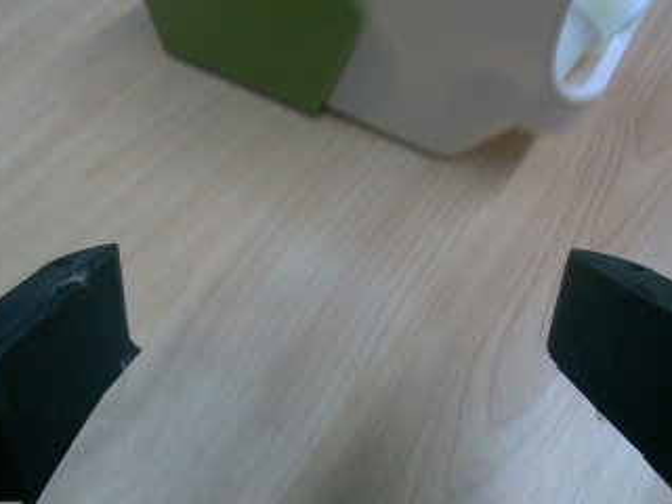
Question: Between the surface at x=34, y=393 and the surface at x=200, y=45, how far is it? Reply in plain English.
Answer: From the surface at x=200, y=45 to the surface at x=34, y=393 it is 237 mm.

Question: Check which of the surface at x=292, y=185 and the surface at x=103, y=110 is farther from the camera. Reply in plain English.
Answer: When the surface at x=292, y=185 and the surface at x=103, y=110 are compared by camera distance, the farther is the surface at x=103, y=110.

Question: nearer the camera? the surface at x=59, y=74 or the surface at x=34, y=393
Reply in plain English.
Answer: In the comparison between the surface at x=59, y=74 and the surface at x=34, y=393, the closer to the camera is the surface at x=34, y=393.

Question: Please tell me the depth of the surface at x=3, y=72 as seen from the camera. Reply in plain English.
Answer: The surface at x=3, y=72 has a depth from the camera of 296 mm.

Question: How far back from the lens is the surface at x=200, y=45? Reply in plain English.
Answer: The camera is separated from the surface at x=200, y=45 by 252 mm.

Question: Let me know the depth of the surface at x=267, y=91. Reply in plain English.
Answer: The camera is separated from the surface at x=267, y=91 by 249 mm.

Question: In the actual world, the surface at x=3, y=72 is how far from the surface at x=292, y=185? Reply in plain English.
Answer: The real-world distance between the surface at x=3, y=72 and the surface at x=292, y=185 is approximately 240 mm.

